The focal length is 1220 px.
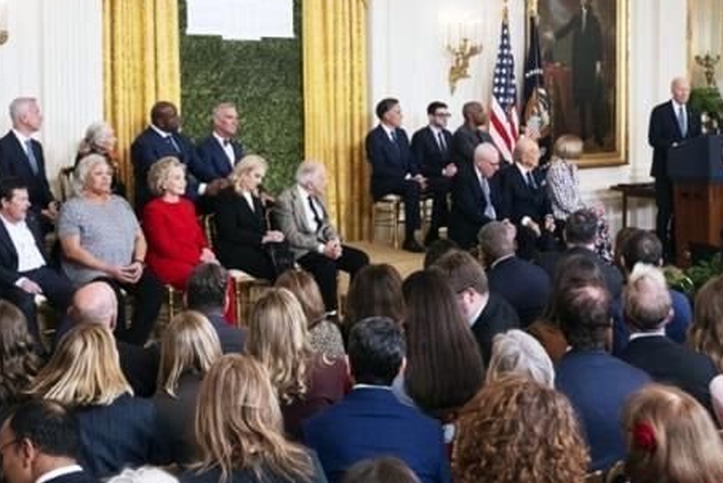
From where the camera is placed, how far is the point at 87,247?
7.61 meters

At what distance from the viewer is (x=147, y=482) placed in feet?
7.10

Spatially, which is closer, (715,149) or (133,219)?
(133,219)

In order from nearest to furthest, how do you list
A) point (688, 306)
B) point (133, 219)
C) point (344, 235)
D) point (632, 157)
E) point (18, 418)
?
point (18, 418) → point (688, 306) → point (133, 219) → point (344, 235) → point (632, 157)

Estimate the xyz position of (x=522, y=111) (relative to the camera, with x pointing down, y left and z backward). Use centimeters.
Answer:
(-135, -165, -1287)

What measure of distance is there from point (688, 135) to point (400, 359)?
10.3m

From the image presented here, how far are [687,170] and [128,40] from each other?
18.7 ft

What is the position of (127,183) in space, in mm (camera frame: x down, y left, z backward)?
(-470, 1890, -9740)

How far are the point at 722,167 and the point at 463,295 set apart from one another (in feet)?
24.0

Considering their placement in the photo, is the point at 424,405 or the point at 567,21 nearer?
the point at 424,405

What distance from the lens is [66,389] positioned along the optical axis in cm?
381

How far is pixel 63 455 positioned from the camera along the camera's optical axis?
116 inches

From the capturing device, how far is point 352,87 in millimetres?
11576

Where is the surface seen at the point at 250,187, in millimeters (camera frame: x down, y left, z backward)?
(-388, 807, -8824)

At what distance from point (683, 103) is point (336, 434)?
34.8ft

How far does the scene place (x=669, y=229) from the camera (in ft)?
43.2

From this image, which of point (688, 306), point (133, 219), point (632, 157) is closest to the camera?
point (688, 306)

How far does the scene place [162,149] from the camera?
934 cm

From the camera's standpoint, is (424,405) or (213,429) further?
(424,405)

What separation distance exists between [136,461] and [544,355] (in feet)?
4.80

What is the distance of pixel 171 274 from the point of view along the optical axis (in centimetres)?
799

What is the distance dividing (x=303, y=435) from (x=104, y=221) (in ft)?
13.6

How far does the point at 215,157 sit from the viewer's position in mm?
9663
